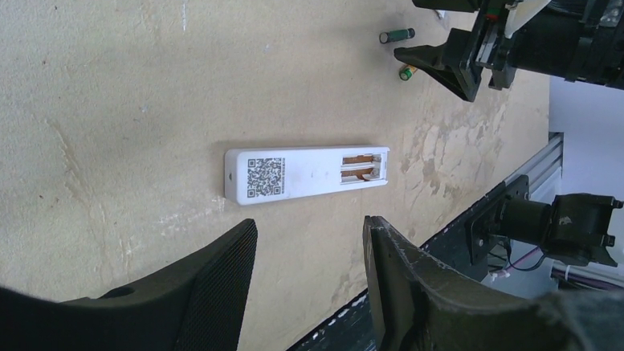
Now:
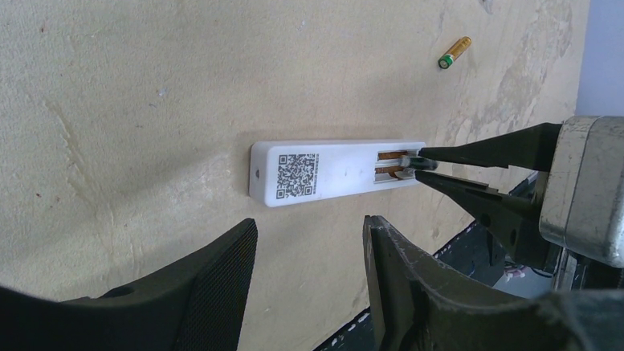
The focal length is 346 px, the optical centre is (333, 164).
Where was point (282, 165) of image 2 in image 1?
[251, 168]
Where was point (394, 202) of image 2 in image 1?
[366, 203]
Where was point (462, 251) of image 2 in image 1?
[442, 251]
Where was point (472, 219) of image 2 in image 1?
[449, 220]
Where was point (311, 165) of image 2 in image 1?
[278, 168]
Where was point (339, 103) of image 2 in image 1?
[305, 114]
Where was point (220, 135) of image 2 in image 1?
[196, 144]
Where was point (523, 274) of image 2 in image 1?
[508, 274]
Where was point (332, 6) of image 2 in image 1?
[293, 30]
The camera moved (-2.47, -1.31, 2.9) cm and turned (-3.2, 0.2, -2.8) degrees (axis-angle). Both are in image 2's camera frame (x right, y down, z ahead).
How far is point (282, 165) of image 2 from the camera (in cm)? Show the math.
Same point in image 1: (251, 168)
Lens distortion: small
With the camera's turn undone = (251, 168) rotated by (3.2, -0.2, 2.8) degrees = (250, 145)
Parallax in x = 250 - 282 = -32 px
Pixels from centre = 250 - 333 = -83 px
Depth = (focal length × move right - pixels from centre × move ahead) / parallax = (346 × (-2.47) - (-83) × 2.9) / (-32) = (-854.62 - (-240.7)) / (-32) = -613.92 / (-32) = 19.2 cm
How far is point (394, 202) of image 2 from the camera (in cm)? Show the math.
Same point in image 1: (366, 203)
Lens distortion: small
With the camera's turn undone = (366, 203) rotated by (3.2, -0.2, 2.8) degrees = (363, 185)
Parallax in x = 363 - 394 = -31 px
Pixels from centre = 363 - 333 = 30 px
Depth = (focal length × move right - pixels from centre × move ahead) / parallax = (346 × (-2.47) - 30 × 2.9) / (-31) = (-854.62 - 87) / (-31) = -941.62 / (-31) = 30.4 cm
